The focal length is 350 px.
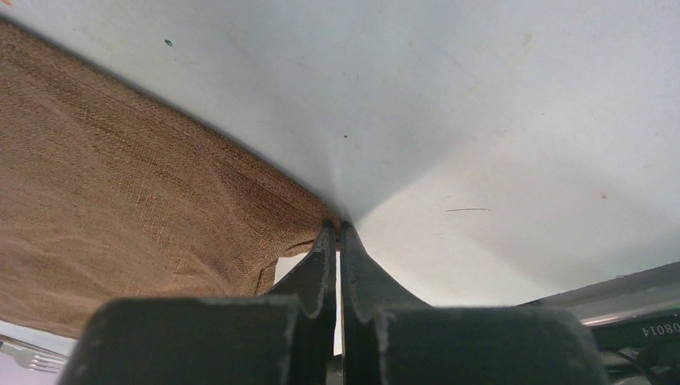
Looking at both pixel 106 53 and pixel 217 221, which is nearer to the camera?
pixel 106 53

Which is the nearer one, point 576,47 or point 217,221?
point 576,47

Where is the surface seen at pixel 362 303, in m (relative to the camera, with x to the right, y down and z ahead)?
(0.004, 0.023, 0.072)

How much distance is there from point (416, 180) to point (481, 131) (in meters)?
0.03

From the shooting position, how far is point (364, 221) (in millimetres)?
142

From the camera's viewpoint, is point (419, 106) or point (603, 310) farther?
point (603, 310)

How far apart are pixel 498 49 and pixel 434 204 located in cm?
6.0

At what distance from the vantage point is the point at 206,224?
0.16 metres

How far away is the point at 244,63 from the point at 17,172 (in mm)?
135

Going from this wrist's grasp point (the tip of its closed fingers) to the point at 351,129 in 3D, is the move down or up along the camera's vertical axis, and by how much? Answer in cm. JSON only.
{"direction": "up", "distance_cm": 3.6}

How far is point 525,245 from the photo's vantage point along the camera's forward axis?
0.451 feet

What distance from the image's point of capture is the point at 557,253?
0.14m

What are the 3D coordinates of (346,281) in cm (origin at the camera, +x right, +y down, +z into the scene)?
(0.1, 2.3, 8.8)

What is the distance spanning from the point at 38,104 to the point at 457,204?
0.15m

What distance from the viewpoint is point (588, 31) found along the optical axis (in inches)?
2.96

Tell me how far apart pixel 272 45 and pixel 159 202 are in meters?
0.10

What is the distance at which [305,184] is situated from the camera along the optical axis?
0.13m

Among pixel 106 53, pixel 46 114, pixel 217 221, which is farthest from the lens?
pixel 217 221

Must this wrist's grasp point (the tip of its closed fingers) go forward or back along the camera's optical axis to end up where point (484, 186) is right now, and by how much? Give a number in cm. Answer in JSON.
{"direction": "back", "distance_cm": 3.4}

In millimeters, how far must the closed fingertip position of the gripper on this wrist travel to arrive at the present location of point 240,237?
51

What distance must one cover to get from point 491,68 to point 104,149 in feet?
0.45

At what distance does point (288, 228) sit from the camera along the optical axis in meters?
0.15

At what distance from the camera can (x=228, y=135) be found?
0.12 m

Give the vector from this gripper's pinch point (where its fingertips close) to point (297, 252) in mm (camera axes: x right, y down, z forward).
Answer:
(-21, 12, 20)

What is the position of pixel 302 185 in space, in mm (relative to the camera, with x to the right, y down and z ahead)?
(-15, -3, 131)

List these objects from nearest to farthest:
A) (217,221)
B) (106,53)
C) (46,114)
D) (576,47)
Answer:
(576,47) < (106,53) < (46,114) < (217,221)

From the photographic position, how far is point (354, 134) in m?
0.11
